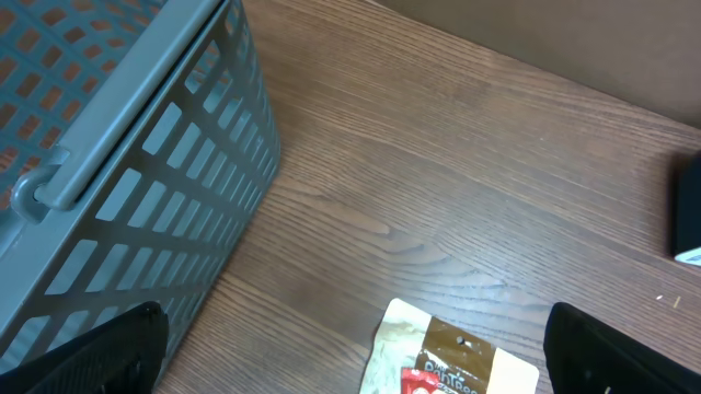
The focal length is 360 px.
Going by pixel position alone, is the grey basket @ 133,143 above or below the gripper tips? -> Above.
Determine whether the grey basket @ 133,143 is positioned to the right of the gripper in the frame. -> No.
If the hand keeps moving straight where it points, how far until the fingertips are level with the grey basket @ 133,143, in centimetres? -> 8.2 centimetres.
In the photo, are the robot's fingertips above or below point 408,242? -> Below.
